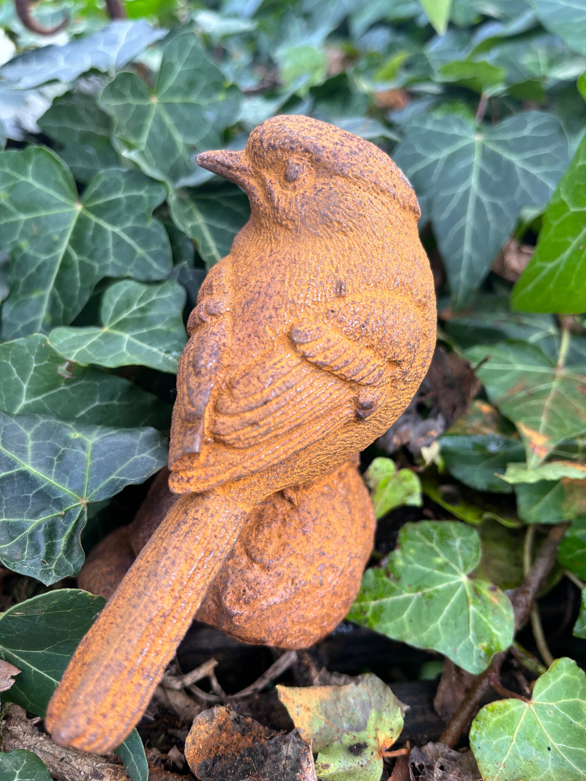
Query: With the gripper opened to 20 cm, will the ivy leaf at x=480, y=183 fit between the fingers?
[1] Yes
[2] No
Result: [1]
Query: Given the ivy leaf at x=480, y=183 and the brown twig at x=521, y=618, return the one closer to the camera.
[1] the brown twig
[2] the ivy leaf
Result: [1]
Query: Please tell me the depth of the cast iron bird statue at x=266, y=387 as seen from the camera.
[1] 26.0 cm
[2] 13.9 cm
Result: [2]
